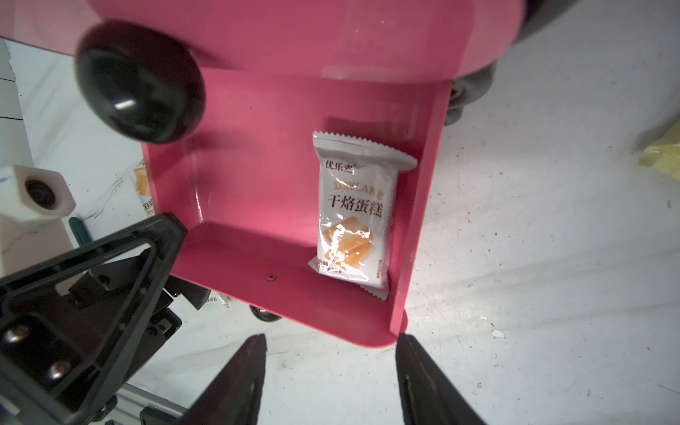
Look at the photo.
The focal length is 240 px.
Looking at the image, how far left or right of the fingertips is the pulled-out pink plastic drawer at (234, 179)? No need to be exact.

8 centimetres to the left

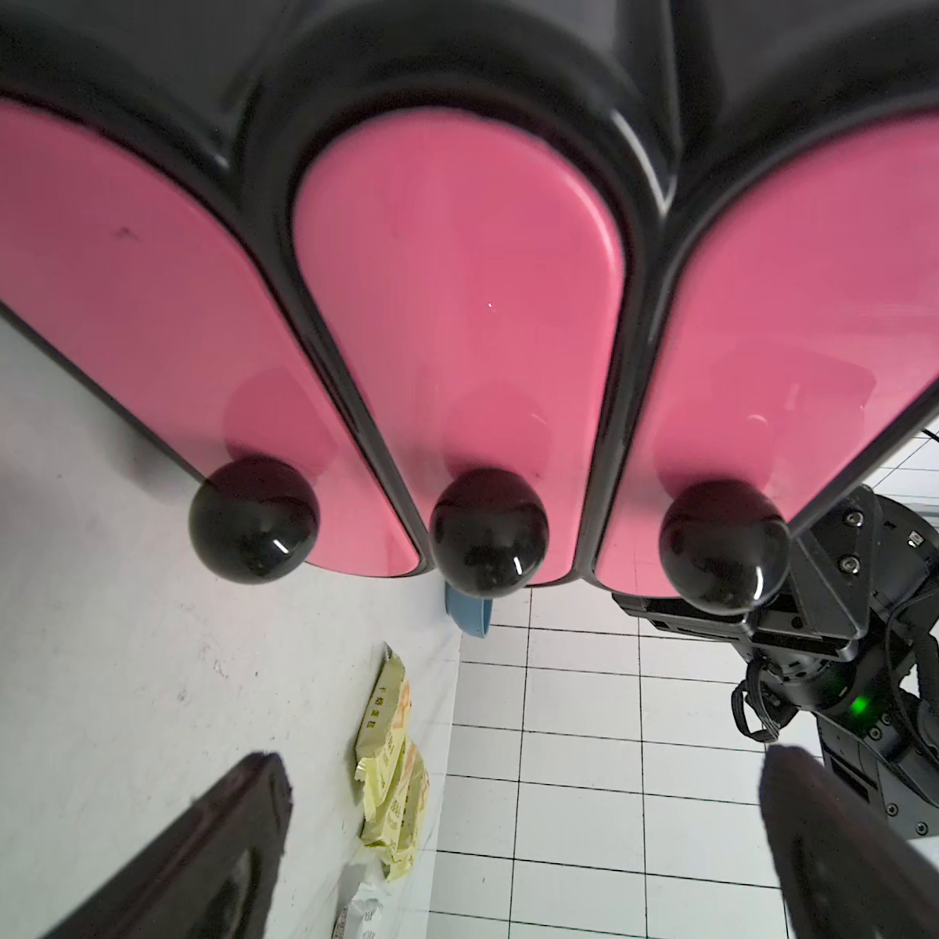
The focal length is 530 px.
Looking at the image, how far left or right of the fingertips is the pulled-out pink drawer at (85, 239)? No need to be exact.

6 centimetres to the left

